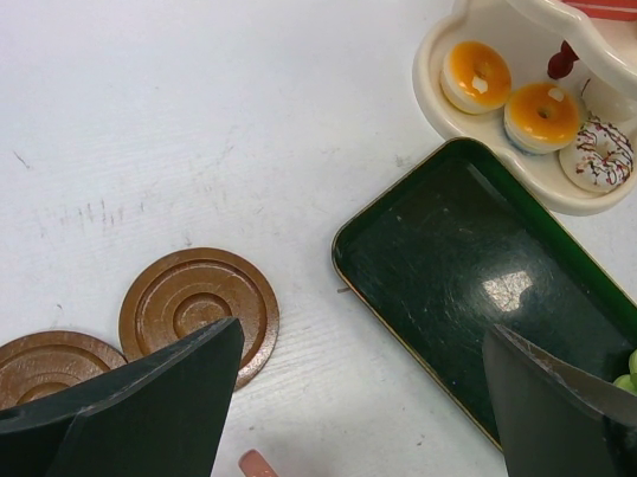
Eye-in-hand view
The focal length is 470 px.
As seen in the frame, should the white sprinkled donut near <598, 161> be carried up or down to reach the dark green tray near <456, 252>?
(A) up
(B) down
(B)
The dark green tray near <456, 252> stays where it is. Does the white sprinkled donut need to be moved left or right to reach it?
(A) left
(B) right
(A)
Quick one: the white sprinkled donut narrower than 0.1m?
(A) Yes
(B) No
(A)
